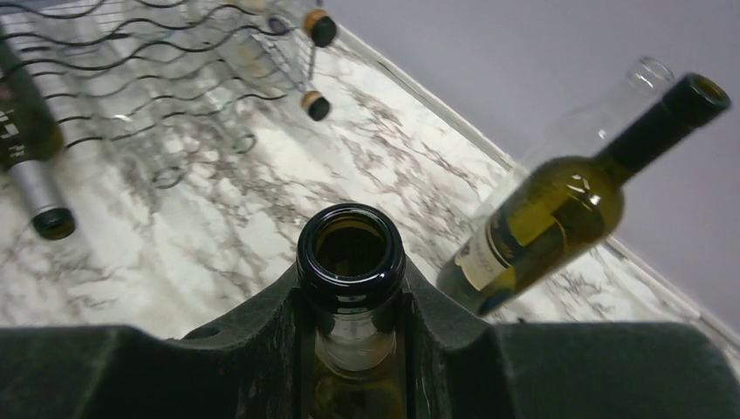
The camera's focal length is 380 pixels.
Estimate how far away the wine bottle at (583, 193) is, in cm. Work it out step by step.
Actual span ≈ 6.5 cm
Edges: (559, 157), (610, 231)
Span in the image = √((610 - 559)² + (231 - 157)²) = 90 px
Depth = focal length · actual span / span in the image = 380 · 6.5 / 90 = 27.4 cm
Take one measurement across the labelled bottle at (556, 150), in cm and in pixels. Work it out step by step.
Actual span ≈ 25.7 cm
Edges: (477, 209), (667, 68)
Span in the image = √((667 - 477)² + (209 - 68)²) = 237 px
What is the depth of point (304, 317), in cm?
11.6
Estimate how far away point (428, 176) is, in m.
0.522
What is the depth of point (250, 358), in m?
0.065
